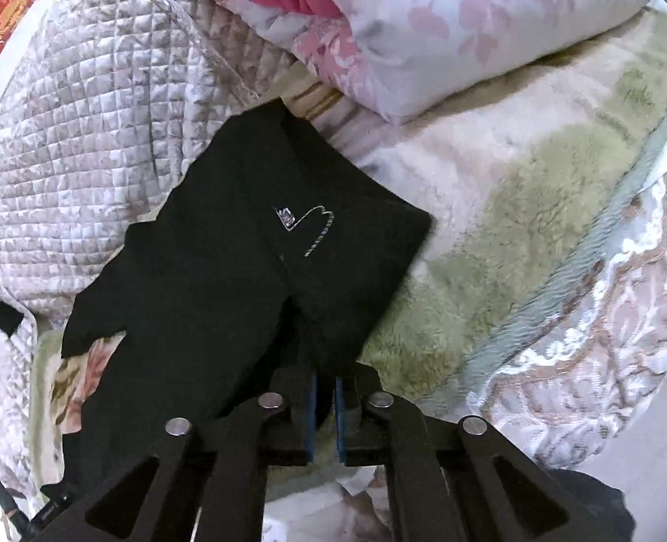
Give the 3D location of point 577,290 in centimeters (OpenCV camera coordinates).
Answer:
(11.0, 1.0, 10.2)

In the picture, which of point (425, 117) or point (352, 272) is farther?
point (425, 117)

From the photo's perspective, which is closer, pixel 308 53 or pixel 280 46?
pixel 308 53

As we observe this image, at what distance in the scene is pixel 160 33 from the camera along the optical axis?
30.5cm

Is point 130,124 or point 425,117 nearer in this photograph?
point 425,117

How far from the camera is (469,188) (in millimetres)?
138

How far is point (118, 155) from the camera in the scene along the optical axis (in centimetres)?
39.3

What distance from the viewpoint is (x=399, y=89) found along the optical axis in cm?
16.3

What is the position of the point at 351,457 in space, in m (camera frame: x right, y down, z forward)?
(0.005, 0.049, 0.067)

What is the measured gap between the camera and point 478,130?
14.6 cm

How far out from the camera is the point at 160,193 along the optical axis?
0.477 meters

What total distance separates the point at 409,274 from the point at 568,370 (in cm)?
9.5

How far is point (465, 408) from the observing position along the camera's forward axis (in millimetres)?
115

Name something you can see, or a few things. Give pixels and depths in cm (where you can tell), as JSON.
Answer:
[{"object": "pants", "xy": [240, 251], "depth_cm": 21.5}, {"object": "pink flowered duvet", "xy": [448, 12]}]

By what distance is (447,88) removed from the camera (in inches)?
6.18

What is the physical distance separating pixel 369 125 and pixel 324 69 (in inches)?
4.20

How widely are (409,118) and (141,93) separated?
0.441 metres
